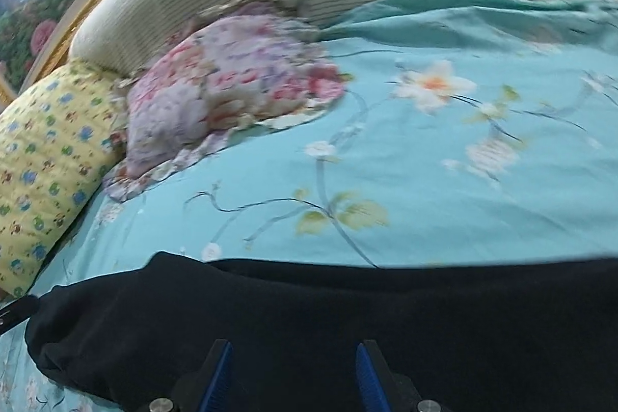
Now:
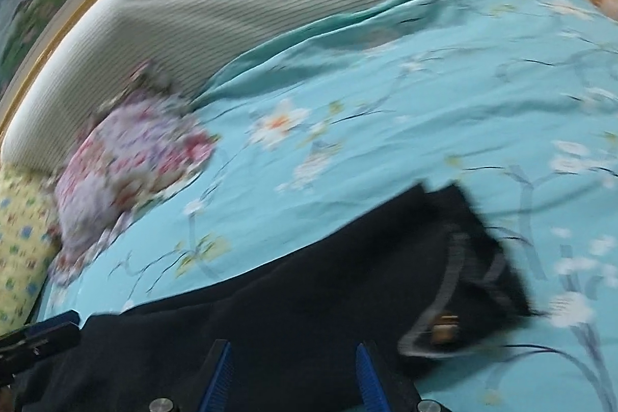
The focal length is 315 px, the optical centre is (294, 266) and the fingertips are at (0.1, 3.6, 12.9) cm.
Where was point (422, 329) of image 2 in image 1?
out of view
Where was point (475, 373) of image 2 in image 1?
out of view
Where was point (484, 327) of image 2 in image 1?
out of view
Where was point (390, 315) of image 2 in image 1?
[616, 388]
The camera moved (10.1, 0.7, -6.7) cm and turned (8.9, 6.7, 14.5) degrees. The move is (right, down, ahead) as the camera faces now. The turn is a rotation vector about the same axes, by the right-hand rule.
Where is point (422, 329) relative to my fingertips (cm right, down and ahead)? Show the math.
In image 1: out of view, so can't triangulate
Estimated depth: about 13.6 cm
Right of the camera: about 6.0 cm
Down from the camera: about 3.0 cm
Offset = (right, down, depth) - fingertips = (6.0, 3.0, 13.6) - (0.1, 3.6, 12.9) = (5.9, -0.6, 0.7) cm
Would closing now pinch that exact spot? no
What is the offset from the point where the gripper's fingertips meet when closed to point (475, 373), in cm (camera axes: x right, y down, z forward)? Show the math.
In image 1: out of view, so can't triangulate
Estimated depth: about 12.4 cm
Right of the camera: about 8.5 cm
Down from the camera: about 5.0 cm
Offset = (right, down, depth) - fingertips = (8.5, 5.0, 12.4) - (0.1, 3.6, 12.9) = (8.4, 1.4, -0.5) cm
Would closing now pinch that exact spot? no
